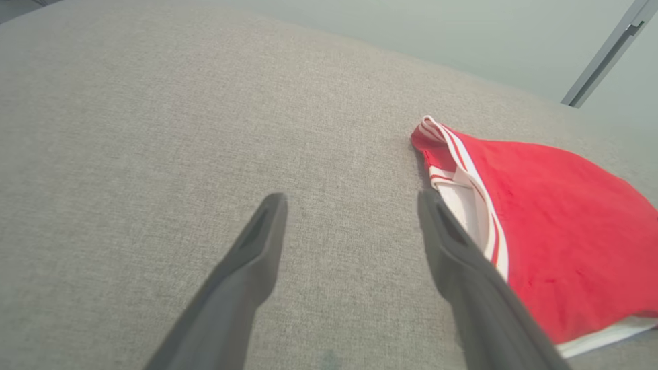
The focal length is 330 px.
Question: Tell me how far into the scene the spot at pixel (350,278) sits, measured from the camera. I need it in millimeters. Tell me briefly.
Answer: About 191 mm from the camera.

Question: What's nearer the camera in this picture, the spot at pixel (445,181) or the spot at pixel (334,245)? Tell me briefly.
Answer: That would be the spot at pixel (334,245).

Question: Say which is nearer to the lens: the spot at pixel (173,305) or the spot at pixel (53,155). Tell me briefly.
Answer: The spot at pixel (173,305) is the nearer one.

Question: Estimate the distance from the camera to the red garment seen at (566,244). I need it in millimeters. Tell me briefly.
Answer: The red garment seen at (566,244) sits about 218 mm away.

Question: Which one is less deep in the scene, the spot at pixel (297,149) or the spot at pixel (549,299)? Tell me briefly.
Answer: The spot at pixel (549,299), by the look of it.

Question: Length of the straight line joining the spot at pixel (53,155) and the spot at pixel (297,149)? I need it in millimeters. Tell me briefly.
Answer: 146 mm or so.

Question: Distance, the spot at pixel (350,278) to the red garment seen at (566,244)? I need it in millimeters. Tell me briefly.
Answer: Just about 154 mm.

